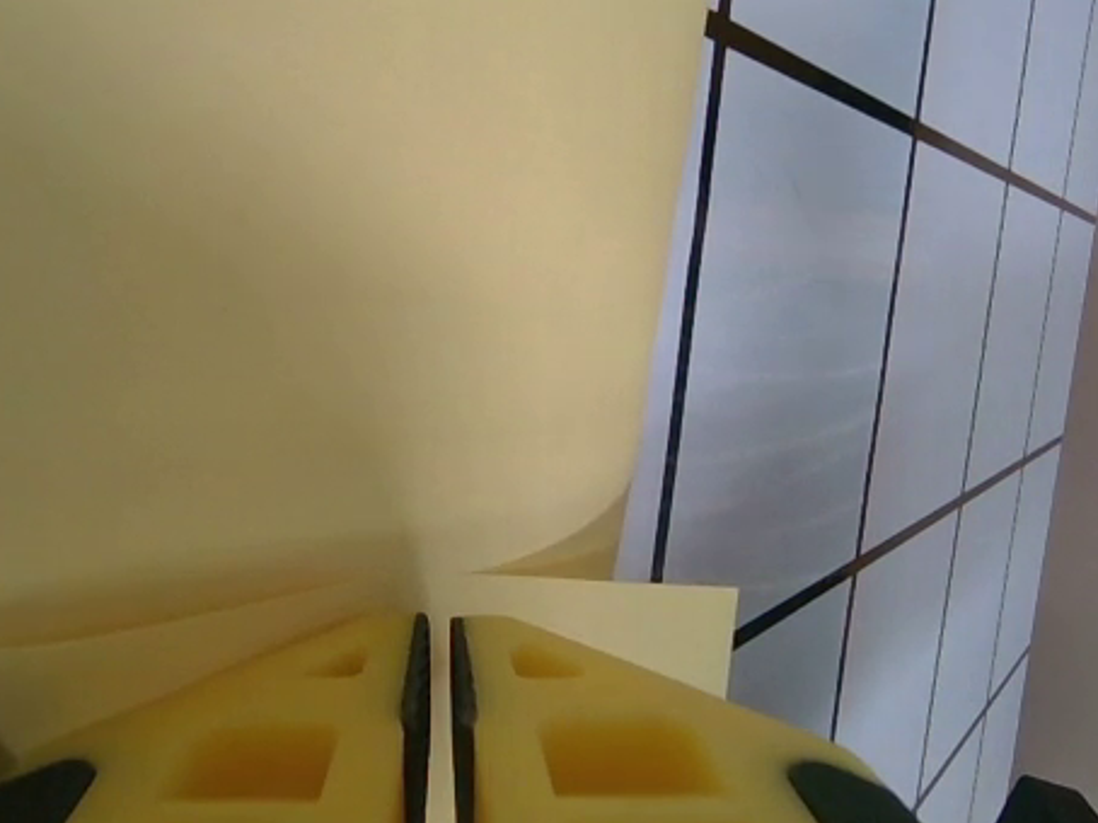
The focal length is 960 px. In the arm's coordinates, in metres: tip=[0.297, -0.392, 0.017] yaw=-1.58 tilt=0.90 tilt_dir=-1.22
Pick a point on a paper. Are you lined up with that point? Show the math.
Paper: pixel (313, 158)
Going straight down, the gripper lands at: (382, 631)
Gap right in the image: about -0.008 m
Gap up in the image: about 0.049 m
Image right, in the arm's axes = (cos(yaw), sin(yaw)) = (cos(-1.58), sin(-1.58)) = (-0.009, -1.000)
Image up, in the arm's axes = (-sin(yaw), cos(yaw)) = (1.000, -0.009)
Move = gap right * image right + gap up * image up = -0.008 * (-0.009, -1.000) + 0.049 * (1.000, -0.009) = (0.049, 0.008) m
Goal = tip + move = (0.297, -0.392) + (0.049, 0.008) = (0.346, -0.384) m
Distance to move = sqrt(0.049^2 + 0.008^2) = 0.050 m
Lined up (within 0.02 m)? 0.050 >= 0.02, so no
